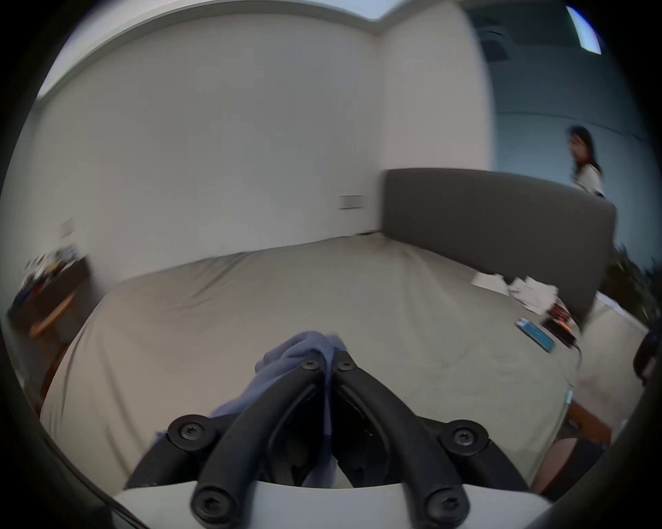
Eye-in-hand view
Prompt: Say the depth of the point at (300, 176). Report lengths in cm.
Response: 118.5

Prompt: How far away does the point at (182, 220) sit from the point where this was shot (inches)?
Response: 35.7

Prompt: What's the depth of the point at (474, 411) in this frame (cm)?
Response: 24.4

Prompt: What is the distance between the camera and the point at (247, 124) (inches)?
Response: 35.8

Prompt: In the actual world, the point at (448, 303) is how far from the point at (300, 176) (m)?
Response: 1.108

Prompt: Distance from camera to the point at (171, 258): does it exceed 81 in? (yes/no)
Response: No.

